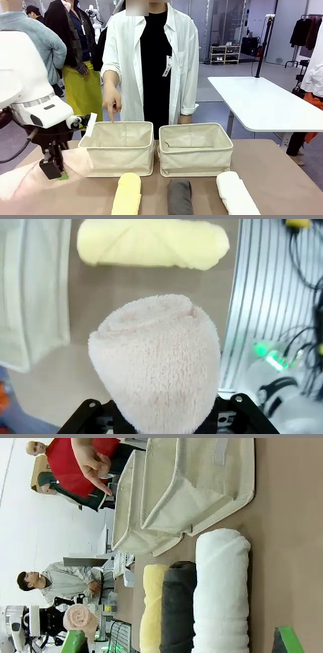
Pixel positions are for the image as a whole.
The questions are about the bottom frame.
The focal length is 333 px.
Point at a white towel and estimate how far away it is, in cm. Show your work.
Position in the image: (221, 598)
Endpoints: (193, 601), (248, 604)
Size in the image = √((248 − 193)² + (604 − 601)²) = 55 px
True size ≈ 8.0 cm
Depth = focal length × true size ÷ size in the image = 333 × 8.0 ÷ 55 = 48.4 cm
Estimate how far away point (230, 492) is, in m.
0.494
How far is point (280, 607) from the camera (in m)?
0.412
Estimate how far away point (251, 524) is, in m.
0.503
